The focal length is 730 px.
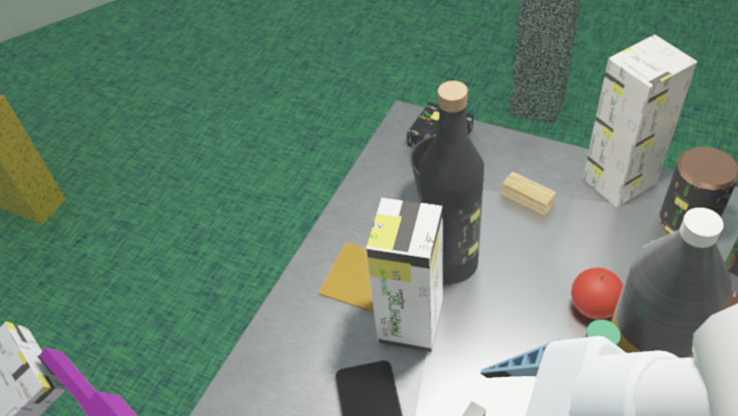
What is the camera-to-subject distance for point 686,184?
3.020 feet

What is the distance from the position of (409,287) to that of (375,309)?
2.84 inches

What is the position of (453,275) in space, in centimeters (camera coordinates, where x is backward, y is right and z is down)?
(-95.4, 11.0, 8.8)

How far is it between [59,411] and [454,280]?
142.0cm

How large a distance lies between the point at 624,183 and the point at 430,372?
0.375m

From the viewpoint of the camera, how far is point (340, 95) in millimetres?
2674

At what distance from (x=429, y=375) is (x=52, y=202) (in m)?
1.880

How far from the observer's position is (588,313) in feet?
2.927

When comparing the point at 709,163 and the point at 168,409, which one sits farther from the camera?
the point at 168,409

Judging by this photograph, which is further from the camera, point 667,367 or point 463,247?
point 463,247

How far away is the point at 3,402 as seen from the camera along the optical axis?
648mm

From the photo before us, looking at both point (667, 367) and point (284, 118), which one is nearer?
point (667, 367)

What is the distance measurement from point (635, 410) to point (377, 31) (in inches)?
104.44

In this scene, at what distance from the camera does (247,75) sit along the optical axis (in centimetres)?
279.2

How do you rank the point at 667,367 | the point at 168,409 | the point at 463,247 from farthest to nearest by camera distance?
the point at 168,409, the point at 463,247, the point at 667,367

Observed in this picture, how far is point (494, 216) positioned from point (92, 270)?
5.210ft

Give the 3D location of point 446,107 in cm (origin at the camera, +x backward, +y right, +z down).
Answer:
(-76.6, 8.2, -10.6)

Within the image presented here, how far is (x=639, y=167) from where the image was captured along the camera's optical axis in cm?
99.1

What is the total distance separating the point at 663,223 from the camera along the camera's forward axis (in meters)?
0.997

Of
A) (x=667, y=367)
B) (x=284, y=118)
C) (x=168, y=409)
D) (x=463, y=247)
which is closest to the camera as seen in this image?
(x=667, y=367)

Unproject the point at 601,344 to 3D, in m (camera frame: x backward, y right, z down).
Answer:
(-0.451, 0.144, 0.085)

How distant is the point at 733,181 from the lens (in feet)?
2.972

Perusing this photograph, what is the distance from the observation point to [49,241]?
2.321 m
